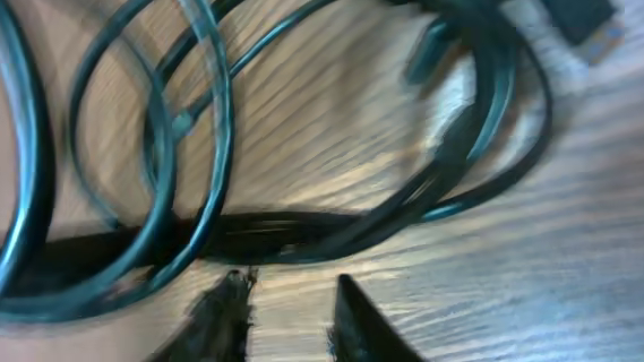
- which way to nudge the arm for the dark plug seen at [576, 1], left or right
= right
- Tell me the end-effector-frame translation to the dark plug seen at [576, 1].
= 95 mm right, then 68 mm up, then 63 mm forward
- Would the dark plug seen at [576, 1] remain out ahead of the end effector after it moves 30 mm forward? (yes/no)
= yes
